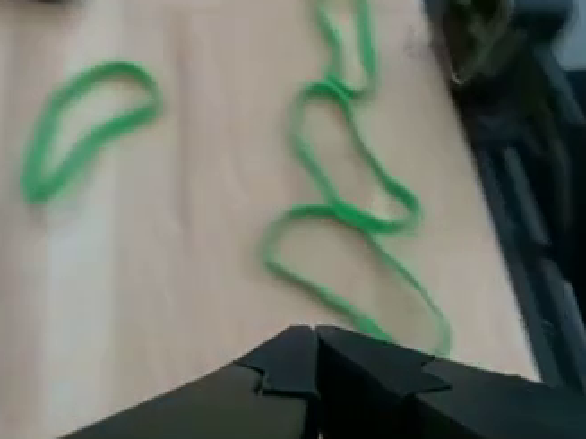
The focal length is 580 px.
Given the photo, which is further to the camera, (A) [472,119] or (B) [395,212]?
(A) [472,119]

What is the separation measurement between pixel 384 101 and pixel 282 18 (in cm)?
6.1

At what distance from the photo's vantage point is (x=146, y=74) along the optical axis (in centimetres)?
23.5

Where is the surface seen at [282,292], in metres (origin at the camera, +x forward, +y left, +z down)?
(0.197, 0.004, 0.025)

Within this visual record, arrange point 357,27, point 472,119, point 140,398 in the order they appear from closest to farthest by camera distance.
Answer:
1. point 140,398
2. point 472,119
3. point 357,27

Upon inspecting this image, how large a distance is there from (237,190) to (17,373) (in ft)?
0.32

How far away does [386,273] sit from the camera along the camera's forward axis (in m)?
0.20

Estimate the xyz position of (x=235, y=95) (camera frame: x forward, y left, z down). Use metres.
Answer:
(0.237, 0.024, -0.050)

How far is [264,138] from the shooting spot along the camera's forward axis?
22.8 cm

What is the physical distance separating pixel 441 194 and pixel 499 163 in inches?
1.03

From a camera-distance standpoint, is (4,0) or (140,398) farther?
(4,0)

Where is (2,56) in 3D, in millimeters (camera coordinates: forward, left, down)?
(232, 119, -67)

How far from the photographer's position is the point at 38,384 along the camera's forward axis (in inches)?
6.73

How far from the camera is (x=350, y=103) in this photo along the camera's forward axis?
24.1cm

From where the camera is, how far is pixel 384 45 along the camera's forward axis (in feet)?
0.86

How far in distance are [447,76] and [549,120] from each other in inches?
2.29

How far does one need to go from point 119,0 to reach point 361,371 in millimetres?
229

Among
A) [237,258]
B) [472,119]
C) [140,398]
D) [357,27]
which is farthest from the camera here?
[357,27]

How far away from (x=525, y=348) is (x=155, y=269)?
128 millimetres

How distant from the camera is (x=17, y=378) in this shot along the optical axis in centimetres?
17.1

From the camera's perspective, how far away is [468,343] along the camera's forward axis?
197mm

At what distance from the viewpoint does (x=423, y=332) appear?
196mm

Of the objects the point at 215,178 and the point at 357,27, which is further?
the point at 357,27
